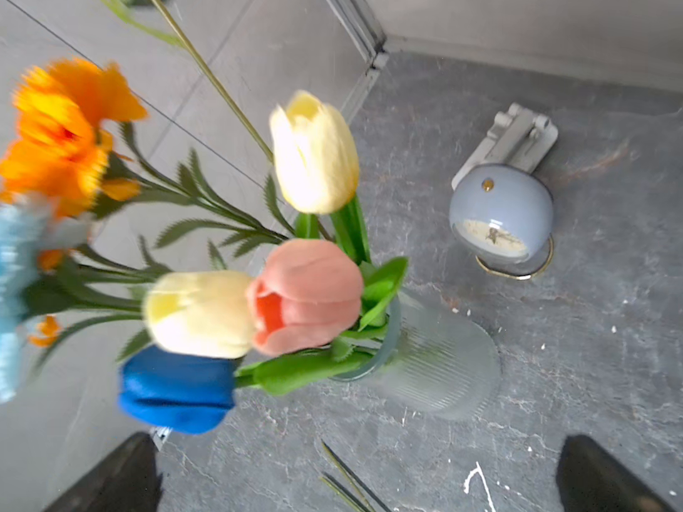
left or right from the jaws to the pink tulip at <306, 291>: left
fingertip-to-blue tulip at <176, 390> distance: 3.7 inches
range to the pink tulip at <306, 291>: 5.2 inches
